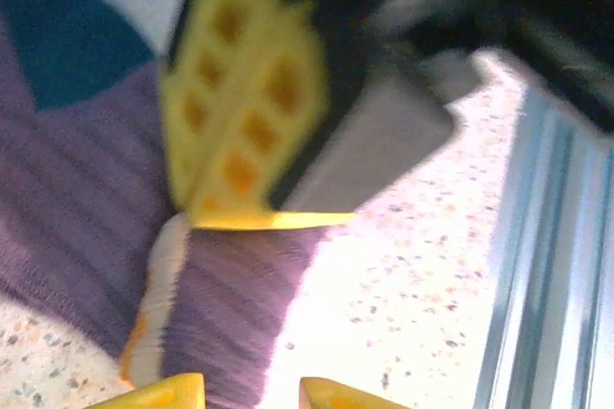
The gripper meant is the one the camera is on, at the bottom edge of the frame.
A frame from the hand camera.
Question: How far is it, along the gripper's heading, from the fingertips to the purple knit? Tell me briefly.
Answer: I'd say 2 inches.

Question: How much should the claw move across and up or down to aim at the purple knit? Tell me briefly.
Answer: Shift 2 inches to the left and 1 inch up.

